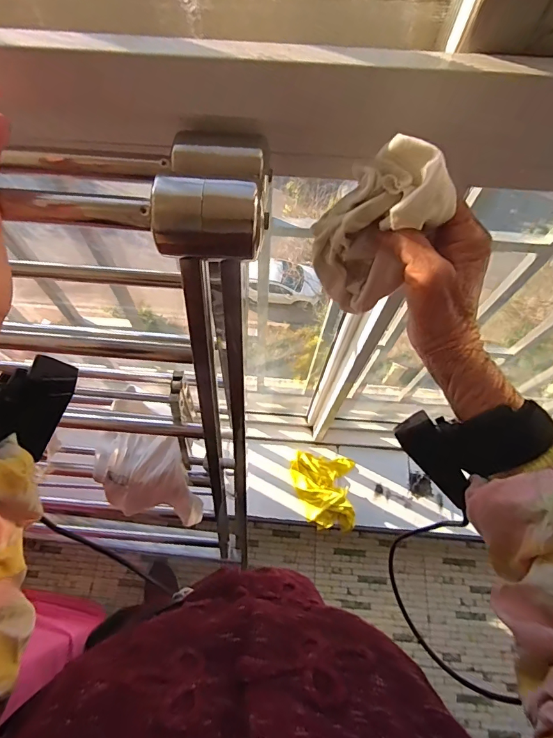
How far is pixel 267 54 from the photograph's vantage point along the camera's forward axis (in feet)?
0.797

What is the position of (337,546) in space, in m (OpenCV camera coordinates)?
(0.167, 0.493, 1.215)

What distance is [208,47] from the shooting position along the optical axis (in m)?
0.249

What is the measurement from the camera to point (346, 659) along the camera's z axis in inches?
8.86

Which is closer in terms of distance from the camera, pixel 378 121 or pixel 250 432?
pixel 378 121

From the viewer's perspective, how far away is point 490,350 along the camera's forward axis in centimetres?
99.2

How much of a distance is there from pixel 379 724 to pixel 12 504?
0.725 ft

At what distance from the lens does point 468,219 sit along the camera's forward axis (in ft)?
0.876

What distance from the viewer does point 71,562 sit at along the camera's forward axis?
1.171 meters

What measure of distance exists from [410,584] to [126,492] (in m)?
0.933

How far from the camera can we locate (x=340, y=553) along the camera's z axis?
3.980ft

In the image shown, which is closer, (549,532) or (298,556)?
(549,532)

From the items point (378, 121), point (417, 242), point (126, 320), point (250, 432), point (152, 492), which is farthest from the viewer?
point (250, 432)

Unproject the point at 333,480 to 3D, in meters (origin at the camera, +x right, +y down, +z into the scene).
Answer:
(0.148, 0.292, 1.143)

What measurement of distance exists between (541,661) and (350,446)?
3.042 ft

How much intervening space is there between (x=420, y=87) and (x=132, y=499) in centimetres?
59.3

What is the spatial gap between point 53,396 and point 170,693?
0.177 metres

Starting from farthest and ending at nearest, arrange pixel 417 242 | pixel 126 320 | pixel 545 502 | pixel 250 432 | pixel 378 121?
pixel 250 432 > pixel 126 320 > pixel 378 121 > pixel 417 242 > pixel 545 502

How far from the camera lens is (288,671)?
0.715ft

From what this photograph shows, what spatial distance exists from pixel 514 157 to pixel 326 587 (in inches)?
45.47

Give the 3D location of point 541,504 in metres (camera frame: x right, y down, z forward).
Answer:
(0.143, 0.072, 0.238)

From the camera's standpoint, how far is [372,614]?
1.169 metres
